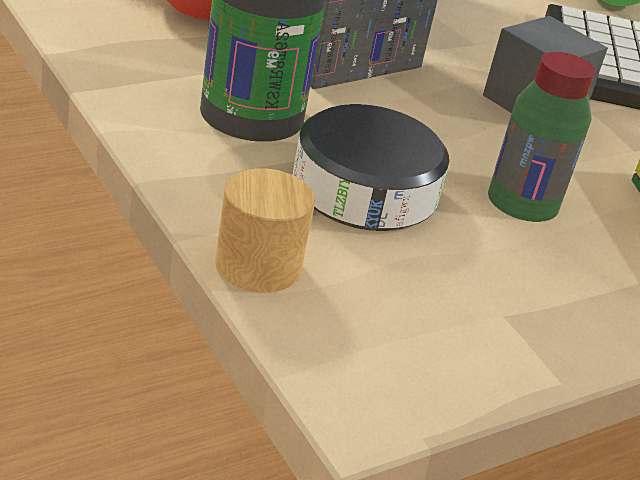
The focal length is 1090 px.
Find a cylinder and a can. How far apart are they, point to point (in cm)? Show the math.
Cylinder: at (264, 229), depth ≈ 51.3 cm
Can: at (371, 166), depth ≈ 58.1 cm
Difference in the image plane ≈ 6.4 cm
Depth difference = 58.1 - 51.3 = 6.8 cm
Total distance = √(difference in the image plane² + depth difference²) = √(6.4² + 6.8²) = 9.3 cm
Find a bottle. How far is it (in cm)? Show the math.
Location: (543, 139)
Edges: (517, 218), (572, 54)
Size in pixels = √((572 - 517)² + (218 - 54)²) = 173 px
True size ≈ 9.7 cm
Depth = focal length × true size / size in pixels = 1090 × 9.7 / 173 = 61.1 cm
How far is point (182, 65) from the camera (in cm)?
71.1
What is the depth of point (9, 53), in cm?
205.7
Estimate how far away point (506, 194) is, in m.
0.625
